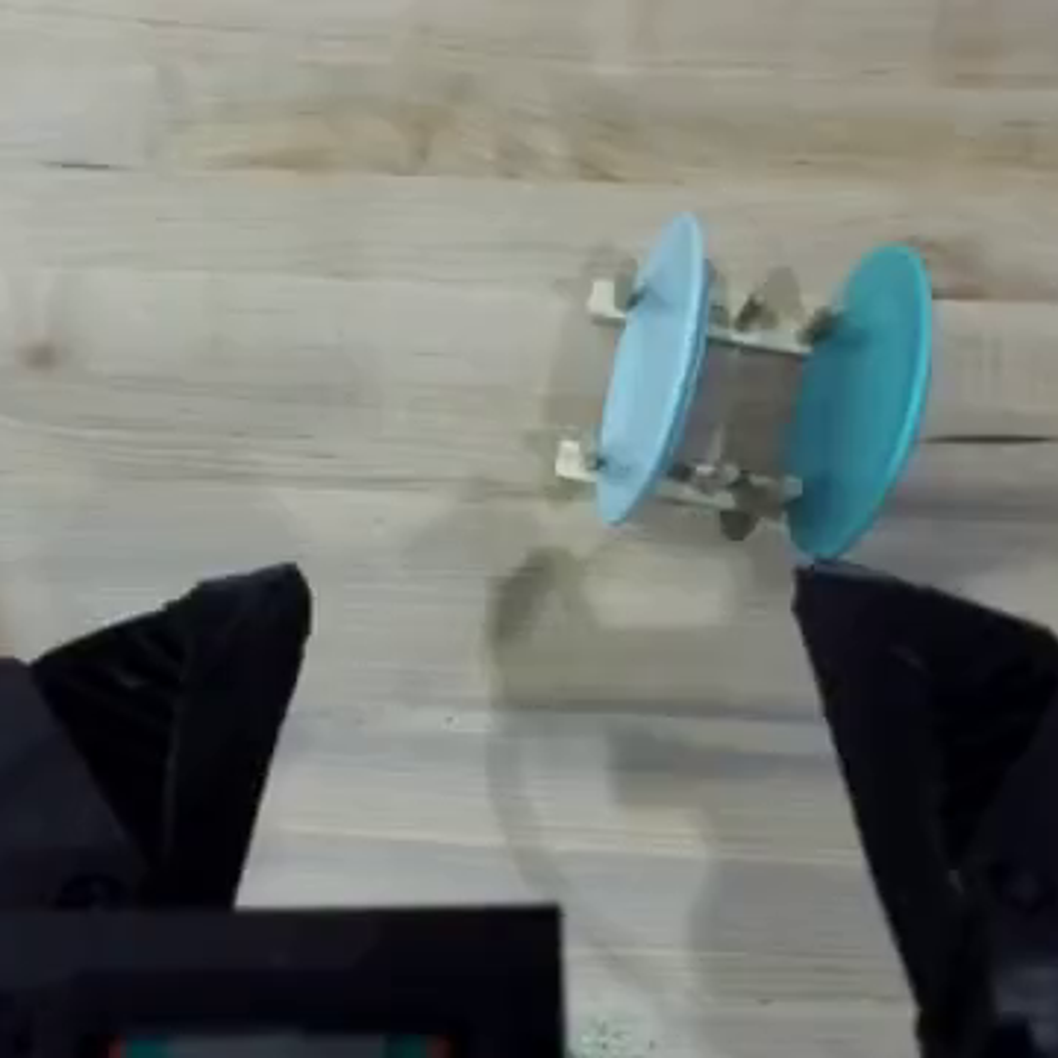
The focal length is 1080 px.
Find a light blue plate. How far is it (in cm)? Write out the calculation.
Position in the image: (665, 333)
Opposite edges: (618, 521), (693, 222)
Span in the image = sqrt((693 - 618)^2 + (521 - 222)^2) = 308 px
Physical span ≈ 10.5 cm
Depth = focal length * physical span / span in the image = 1080 * 10.5 / 308 = 36.8 cm
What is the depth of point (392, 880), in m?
0.451
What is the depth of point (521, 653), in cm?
45.2
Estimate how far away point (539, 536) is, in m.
0.454
